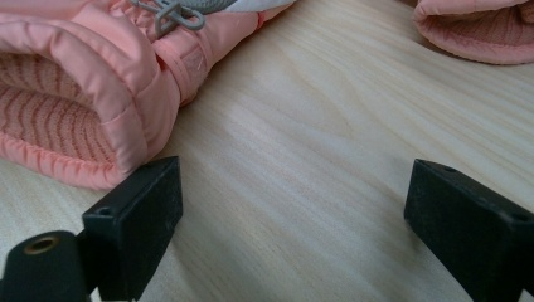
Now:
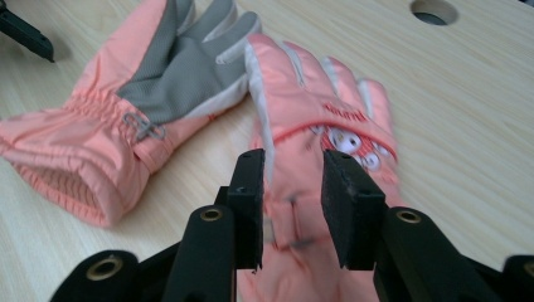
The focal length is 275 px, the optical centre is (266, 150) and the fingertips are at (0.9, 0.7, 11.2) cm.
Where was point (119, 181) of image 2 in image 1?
[137, 83]
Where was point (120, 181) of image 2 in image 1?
[139, 84]
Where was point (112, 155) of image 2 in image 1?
[120, 40]
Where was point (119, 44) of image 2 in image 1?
out of view
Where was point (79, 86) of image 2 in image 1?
out of view
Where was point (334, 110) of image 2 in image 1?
out of view
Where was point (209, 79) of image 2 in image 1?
out of view
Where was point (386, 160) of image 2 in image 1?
out of view
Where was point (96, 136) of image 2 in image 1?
[83, 10]
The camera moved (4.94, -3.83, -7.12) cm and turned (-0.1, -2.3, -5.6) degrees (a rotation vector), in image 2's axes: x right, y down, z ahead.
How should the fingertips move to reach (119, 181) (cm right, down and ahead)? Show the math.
In image 1: (137, 83)
Lens distortion: small
With the camera's turn undone = (137, 83) rotated by (0.1, 2.3, 5.6) degrees = (157, 72)
Parallax in y = 72 - 181 = -109 px
Pixels from centre = 72 - 150 = -78 px
Depth = (focal length * move down - pixels from centre * move ahead) / parallax = (275 * (-3.83) - (-78) * (-7.12)) / (-109) = (-1053.25 - 555.36) / (-109) = -1608.61 / (-109) = 14.8 cm
Right of the camera = (x - centre x) * depth / focal length = (119 - 266) * 14.8 / 275 = -7.9 cm
Down from the camera = (y - centre y) * depth / focal length = (181 - 150) * 14.8 / 275 = 1.7 cm
Offset = (right, down, depth) - fingertips = (-7.9, 1.7, 14.8) - (0.9, 0.7, 11.2) = (-8.8, 1.0, 3.6) cm
Between the fingers? no
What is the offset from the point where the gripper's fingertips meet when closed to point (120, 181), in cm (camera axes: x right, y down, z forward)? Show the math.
In image 1: (139, 84)
Lens distortion: small
With the camera's turn undone = (139, 84) rotated by (0.1, 2.3, 5.6) degrees = (159, 73)
Parallax in y = 73 - 181 = -108 px
Pixels from centre = 73 - 150 = -77 px
Depth = (focal length * move down - pixels from centre * move ahead) / parallax = (275 * (-3.83) - (-77) * (-7.12)) / (-108) = (-1053.25 - 548.24) / (-108) = -1601.49 / (-108) = 14.8 cm
Right of the camera = (x - centre x) * depth / focal length = (120 - 266) * 14.8 / 275 = -7.9 cm
Down from the camera = (y - centre y) * depth / focal length = (181 - 150) * 14.8 / 275 = 1.7 cm
Offset = (right, down, depth) - fingertips = (-7.9, 1.7, 14.8) - (0.9, 0.7, 11.2) = (-8.8, 1.0, 3.6) cm
Between the fingers? no
